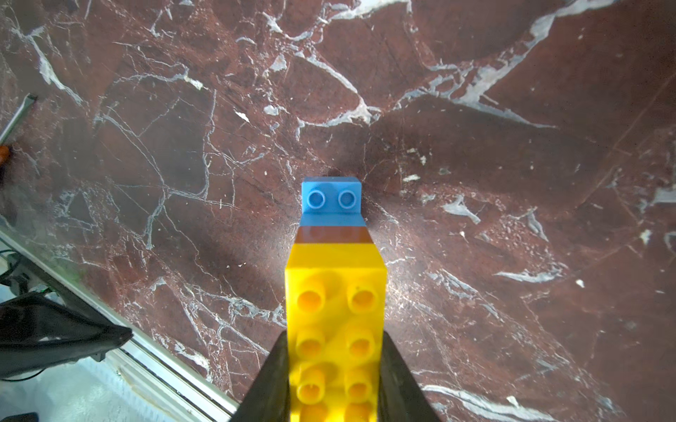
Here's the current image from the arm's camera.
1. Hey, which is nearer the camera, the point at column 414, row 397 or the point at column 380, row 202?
the point at column 414, row 397
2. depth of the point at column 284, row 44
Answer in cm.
17.5 centimetres
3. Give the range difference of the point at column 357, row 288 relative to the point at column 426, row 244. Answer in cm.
-10.6 centimetres
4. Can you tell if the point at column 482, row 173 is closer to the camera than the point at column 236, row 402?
yep
